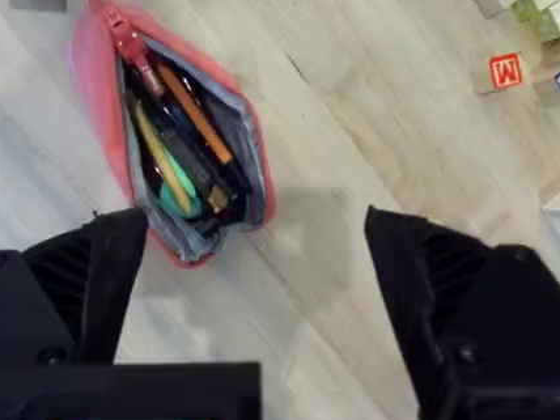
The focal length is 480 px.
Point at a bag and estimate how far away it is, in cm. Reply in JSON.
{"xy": [118, 34], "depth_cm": 32.7}
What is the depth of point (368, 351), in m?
0.462
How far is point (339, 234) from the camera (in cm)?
45.5
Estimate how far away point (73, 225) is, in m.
0.421
